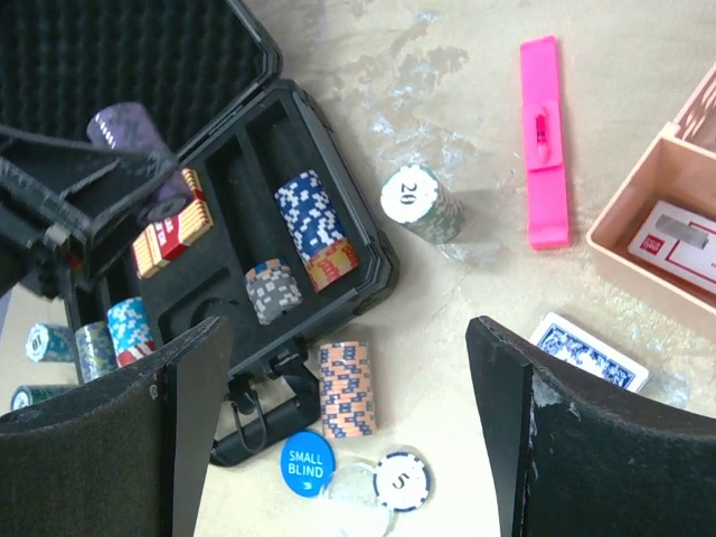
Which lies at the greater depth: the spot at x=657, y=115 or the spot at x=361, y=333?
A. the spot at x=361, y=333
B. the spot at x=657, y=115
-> A. the spot at x=361, y=333
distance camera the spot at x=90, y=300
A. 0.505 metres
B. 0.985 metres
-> A. 0.505 metres
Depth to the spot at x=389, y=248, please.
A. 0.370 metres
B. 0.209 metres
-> A. 0.370 metres
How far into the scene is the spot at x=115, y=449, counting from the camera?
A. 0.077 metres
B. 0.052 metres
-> A. 0.077 metres
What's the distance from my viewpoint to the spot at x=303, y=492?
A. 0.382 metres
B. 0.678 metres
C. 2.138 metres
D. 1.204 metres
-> A. 0.382 metres
